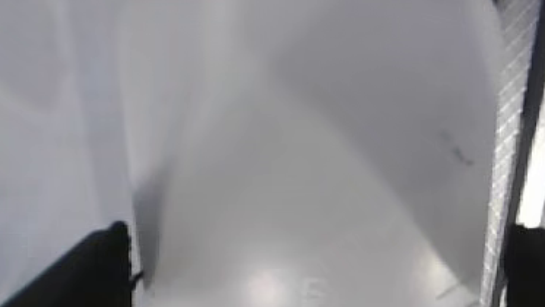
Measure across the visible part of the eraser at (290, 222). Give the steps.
Physical size ≈ 6.2 cm
Endpoints: (136, 222), (487, 222)
Apparent size = 487 - 136 = 351 px
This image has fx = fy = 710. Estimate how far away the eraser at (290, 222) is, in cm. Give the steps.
Depth = focal length · physical size / apparent size = 710 · 6.2 / 351 = 12.5 cm
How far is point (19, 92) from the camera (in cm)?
15.0
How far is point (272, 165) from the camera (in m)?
0.121
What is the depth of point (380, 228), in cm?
12.5
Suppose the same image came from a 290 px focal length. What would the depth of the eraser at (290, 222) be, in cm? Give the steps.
Depth = focal length · physical size / apparent size = 290 · 6.2 / 351 = 5.1 cm
